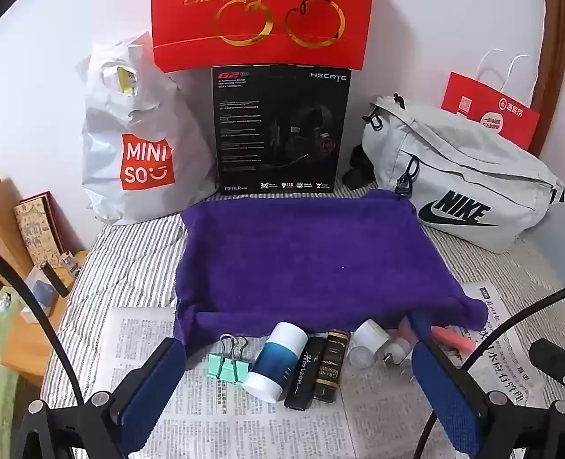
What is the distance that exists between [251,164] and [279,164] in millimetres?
49

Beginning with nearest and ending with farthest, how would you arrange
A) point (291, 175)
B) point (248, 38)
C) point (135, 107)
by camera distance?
1. point (135, 107)
2. point (248, 38)
3. point (291, 175)

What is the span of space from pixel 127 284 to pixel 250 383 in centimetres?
23.5

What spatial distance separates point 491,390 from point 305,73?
0.491m

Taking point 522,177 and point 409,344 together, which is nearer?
point 409,344

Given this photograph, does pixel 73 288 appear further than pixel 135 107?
Yes

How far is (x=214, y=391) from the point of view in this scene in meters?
0.224

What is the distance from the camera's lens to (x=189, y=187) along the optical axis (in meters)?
0.426

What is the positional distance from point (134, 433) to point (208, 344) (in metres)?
0.220

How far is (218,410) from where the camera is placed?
0.683 feet

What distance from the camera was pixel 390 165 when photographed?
0.410 m

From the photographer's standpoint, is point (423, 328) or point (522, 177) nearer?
point (423, 328)

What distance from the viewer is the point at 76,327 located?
26.5cm

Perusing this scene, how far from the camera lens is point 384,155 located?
42.0 centimetres

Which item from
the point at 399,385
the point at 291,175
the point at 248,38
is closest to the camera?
the point at 399,385

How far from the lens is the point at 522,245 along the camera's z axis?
41.3 centimetres

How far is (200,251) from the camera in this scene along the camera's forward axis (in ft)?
1.127

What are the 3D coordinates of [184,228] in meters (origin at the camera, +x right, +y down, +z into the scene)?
(-0.159, -0.004, 0.420)

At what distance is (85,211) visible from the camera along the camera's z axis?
572mm

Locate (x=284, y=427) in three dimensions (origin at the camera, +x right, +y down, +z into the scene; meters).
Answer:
(-0.001, 0.178, 0.197)

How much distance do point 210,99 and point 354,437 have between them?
1.640 ft

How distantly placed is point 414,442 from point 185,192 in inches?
18.13

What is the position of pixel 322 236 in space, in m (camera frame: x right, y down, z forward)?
(0.059, 0.010, 0.397)
